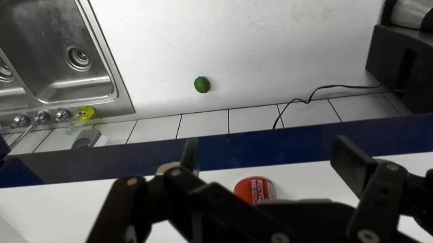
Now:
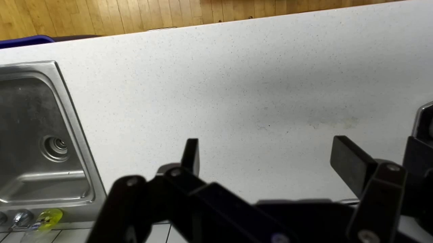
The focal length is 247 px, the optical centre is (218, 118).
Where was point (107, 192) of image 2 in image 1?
[127, 89]
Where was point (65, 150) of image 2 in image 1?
[86, 61]
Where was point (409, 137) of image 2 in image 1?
[375, 26]
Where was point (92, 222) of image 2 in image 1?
[118, 116]
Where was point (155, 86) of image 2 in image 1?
out of view
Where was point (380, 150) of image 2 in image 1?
[348, 41]
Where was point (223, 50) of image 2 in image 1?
out of view
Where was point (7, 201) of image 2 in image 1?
[47, 102]
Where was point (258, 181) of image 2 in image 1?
[250, 73]
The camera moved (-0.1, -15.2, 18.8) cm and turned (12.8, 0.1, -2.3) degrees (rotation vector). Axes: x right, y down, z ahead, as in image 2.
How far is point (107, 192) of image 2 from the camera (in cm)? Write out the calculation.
Match in image 1: (127, 89)
Lens distortion: small
Without the rotation = (127, 89) rotated by (-12.8, -0.1, 2.3) degrees = (127, 141)
Shift in y = 141 − 192 = -51 px
Pixels from centre = 141 − 118 = 23 px
Depth = (focal length × move down − pixels from centre × move ahead) ÷ shift = (247 × (-15.2) − 23 × 18.8) ÷ (-51) = (-3754.4 − 432.4) ÷ (-51) = -4186.8 ÷ (-51) = 82.1 cm
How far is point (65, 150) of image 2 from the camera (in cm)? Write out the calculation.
Match in image 1: (86, 61)
Lens distortion: small
Without the rotation = (86, 61) rotated by (-12.8, -0.1, 2.3) degrees = (90, 112)
Shift in y = 112 − 150 = -38 px
Pixels from centre = 112 − 118 = -6 px
Depth = (focal length × move down − pixels from centre × move ahead) ÷ shift = (247 × (-15.2) − (-6) × 18.8) ÷ (-38) = (-3754.4 − (-112.8)) ÷ (-38) = -3641.6 ÷ (-38) = 95.8 cm
